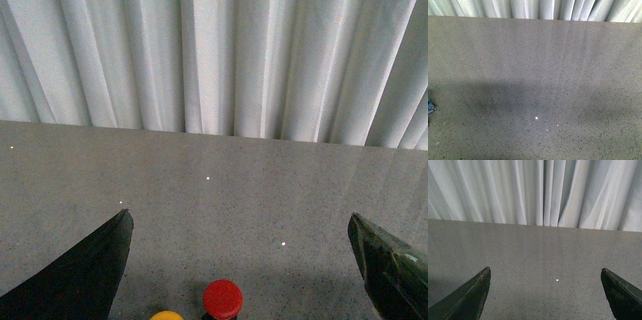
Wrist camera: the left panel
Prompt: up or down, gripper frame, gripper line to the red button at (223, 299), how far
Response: Offset is 16.2 centimeters down.

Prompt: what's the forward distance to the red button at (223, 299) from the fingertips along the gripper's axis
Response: Around 7.3 centimeters forward.

